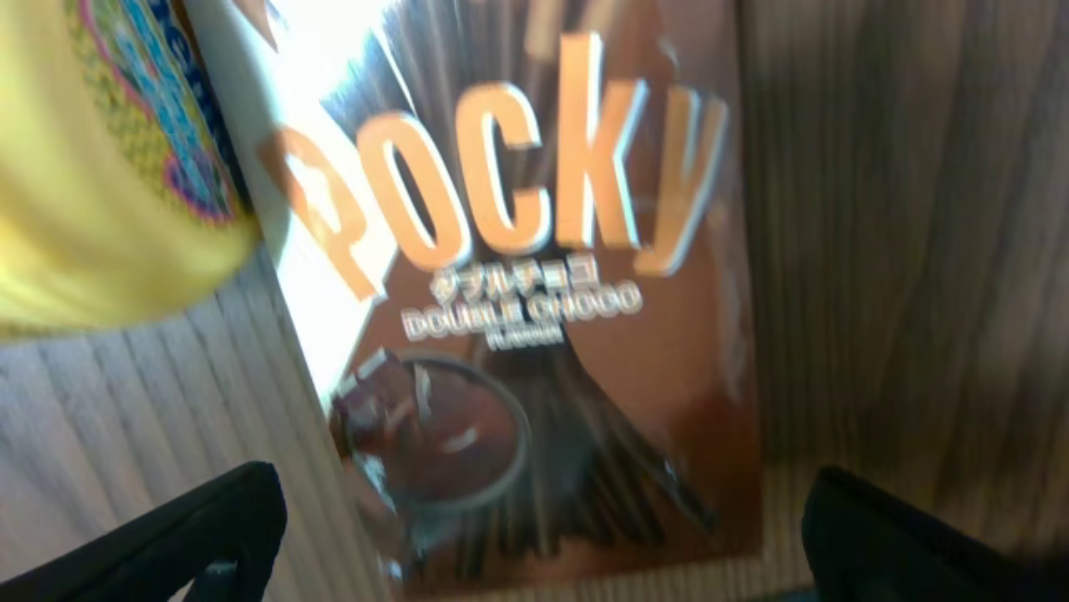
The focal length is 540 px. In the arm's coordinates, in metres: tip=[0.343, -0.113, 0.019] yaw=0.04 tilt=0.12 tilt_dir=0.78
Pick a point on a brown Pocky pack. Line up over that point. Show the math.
Brown Pocky pack: at (488, 141)
Where the gripper would land: (533, 493)
Offset right in the image ≈ -0.007 m
Offset up in the image ≈ 0.060 m
Image right, in the arm's axes = (cos(yaw), sin(yaw)) = (cos(0.04), sin(0.04)) = (0.999, 0.040)
Image up, in the arm's axes = (-sin(yaw), cos(yaw)) = (-0.040, 0.999)
Move = offset right × image right + offset up × image up = -0.007 × (0.999, 0.040) + 0.060 × (-0.040, 0.999) = (-0.009, 0.060) m
Goal = tip + move = (0.343, -0.113) + (-0.009, 0.060) = (0.334, -0.053) m
Length of the move = √((-0.009)² + 0.060²) = 0.061 m
Lined up already (within 0.02 m)? 0.061 ≥ 0.02, so no
